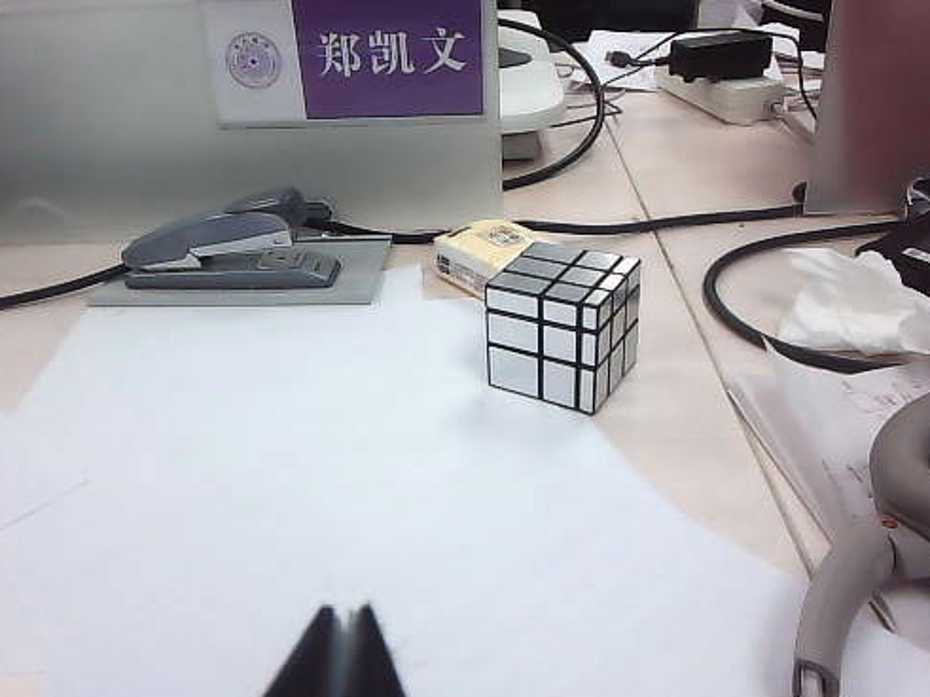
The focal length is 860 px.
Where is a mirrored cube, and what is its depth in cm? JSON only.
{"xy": [561, 309], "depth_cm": 38.8}
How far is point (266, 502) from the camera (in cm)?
36.3
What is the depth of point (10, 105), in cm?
59.6
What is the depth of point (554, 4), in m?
3.282
